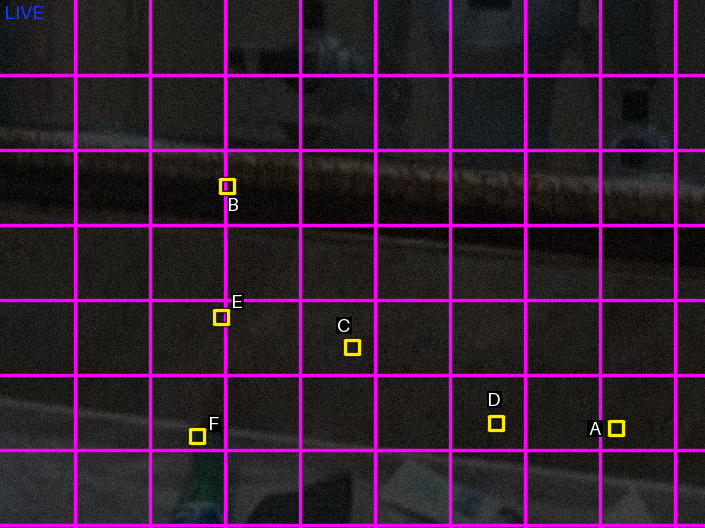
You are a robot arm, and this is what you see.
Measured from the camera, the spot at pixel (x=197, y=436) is 68.9 cm away.
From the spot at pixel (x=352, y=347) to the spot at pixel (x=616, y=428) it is 21.5 cm.
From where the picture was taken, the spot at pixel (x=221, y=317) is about 75.8 cm away.
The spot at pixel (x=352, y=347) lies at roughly 72.8 cm from the camera.
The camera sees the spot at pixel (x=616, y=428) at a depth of 67.1 cm.
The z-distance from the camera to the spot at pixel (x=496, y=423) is 69.9 cm.
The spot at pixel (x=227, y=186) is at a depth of 73.7 cm.
